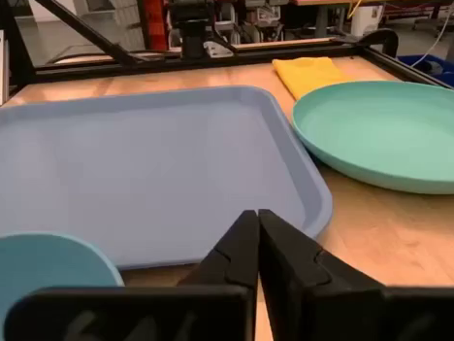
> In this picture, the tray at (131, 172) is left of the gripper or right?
left
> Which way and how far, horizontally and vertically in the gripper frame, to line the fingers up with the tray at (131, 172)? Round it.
left: 12 cm, then down: 8 cm
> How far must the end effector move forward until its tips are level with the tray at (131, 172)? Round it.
24 cm
